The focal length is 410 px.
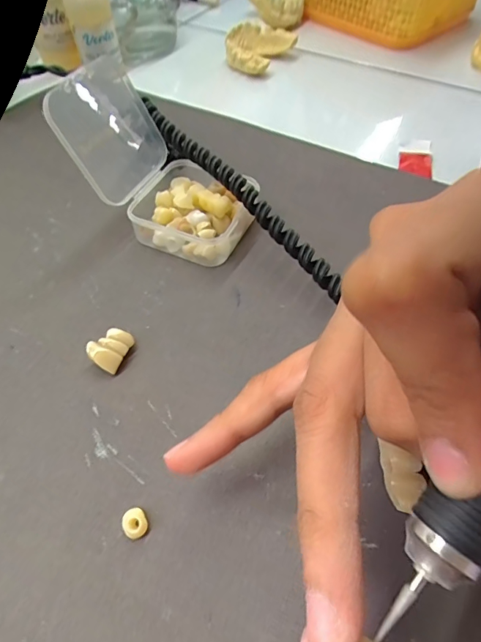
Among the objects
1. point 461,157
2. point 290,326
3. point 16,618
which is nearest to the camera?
point 16,618

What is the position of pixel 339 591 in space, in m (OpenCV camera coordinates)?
(0.019, 0.053, 0.080)

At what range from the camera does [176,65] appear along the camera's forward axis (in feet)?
1.237

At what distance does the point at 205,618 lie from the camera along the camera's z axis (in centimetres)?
12.1

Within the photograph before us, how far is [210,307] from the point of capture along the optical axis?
19.2 centimetres

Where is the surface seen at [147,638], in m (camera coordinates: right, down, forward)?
(-0.027, 0.092, 0.119)

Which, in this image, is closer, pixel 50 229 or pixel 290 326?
pixel 290 326

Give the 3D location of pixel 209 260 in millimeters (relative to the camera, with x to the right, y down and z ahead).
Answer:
(-15, -30, 205)

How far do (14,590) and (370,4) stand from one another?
0.463 metres

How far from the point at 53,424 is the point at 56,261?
9.0cm

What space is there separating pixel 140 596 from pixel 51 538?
1.39 inches

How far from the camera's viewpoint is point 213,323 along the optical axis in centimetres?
18.6

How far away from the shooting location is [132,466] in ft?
0.475

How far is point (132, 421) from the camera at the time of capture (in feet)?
0.502

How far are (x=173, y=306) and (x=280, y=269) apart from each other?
0.182 feet

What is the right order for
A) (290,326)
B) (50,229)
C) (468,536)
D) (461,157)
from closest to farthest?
(468,536) → (290,326) → (50,229) → (461,157)

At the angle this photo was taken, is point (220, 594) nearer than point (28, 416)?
Yes

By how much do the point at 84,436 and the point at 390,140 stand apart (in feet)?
1.339

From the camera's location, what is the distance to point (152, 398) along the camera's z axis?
0.530 feet

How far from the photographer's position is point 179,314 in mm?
190

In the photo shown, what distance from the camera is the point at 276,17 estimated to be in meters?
0.369

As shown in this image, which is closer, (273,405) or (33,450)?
(273,405)

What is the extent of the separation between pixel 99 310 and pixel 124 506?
0.292 ft
